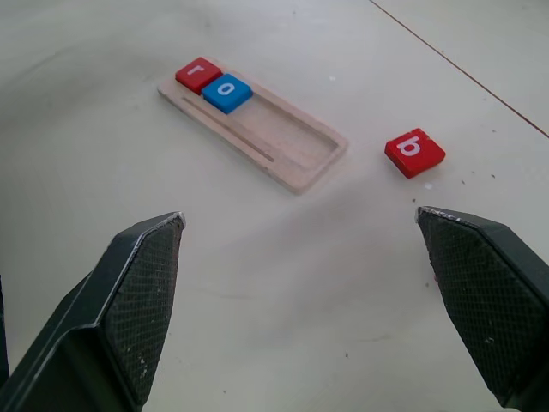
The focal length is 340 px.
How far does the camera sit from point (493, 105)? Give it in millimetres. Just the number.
252
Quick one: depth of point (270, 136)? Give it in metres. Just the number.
0.257
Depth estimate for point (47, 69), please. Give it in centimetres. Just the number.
33.1
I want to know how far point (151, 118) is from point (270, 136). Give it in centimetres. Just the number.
10.5
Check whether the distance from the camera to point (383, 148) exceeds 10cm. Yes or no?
yes
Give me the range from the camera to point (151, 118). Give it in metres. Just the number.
0.282
